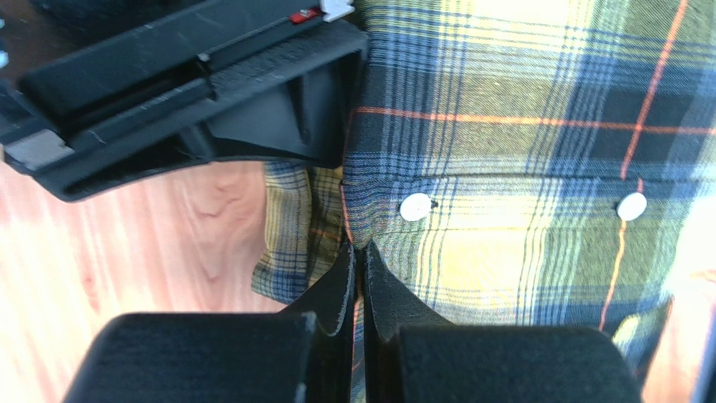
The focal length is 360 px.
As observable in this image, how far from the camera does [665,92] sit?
0.599 ft

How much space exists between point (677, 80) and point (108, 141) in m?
0.246

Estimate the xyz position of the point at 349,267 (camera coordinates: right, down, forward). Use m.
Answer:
(-0.004, 0.019, 0.112)

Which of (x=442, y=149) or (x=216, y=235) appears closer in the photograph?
(x=442, y=149)

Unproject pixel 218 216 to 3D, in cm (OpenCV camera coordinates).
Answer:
(-8.3, 0.6, 20.9)

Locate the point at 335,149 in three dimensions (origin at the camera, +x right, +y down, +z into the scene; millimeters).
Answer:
(-12, -25, 164)

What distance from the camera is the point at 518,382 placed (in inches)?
1.19

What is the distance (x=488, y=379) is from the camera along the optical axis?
30mm

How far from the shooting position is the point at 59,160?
8.7 centimetres

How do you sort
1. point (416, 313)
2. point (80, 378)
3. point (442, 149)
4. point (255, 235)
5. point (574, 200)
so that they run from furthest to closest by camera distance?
point (255, 235), point (574, 200), point (442, 149), point (416, 313), point (80, 378)

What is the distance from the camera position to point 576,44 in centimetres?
16.5

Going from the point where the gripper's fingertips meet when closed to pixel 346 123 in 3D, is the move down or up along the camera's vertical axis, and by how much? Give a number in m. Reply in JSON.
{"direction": "up", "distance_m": 0.054}

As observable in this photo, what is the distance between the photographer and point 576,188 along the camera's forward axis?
19.0 cm

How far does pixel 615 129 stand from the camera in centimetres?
18.3

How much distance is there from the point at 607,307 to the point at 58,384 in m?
0.343

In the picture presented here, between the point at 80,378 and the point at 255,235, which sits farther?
the point at 255,235

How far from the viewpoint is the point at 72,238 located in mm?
200

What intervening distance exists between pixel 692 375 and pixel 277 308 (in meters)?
0.358

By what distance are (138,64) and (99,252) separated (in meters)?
0.165

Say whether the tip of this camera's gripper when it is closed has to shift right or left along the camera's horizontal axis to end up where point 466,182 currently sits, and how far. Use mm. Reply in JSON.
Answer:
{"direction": "right", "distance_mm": 51}

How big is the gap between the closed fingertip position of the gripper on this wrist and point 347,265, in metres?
0.036

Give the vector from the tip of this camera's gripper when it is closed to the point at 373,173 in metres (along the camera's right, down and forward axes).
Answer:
(0.006, -0.033, 0.013)

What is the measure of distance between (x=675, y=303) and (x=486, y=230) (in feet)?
0.708

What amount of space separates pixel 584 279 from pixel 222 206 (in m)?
0.214

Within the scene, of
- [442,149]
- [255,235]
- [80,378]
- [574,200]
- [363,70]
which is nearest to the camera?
[80,378]

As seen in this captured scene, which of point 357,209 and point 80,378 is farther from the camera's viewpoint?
point 357,209

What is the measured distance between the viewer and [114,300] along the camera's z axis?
8.40 inches
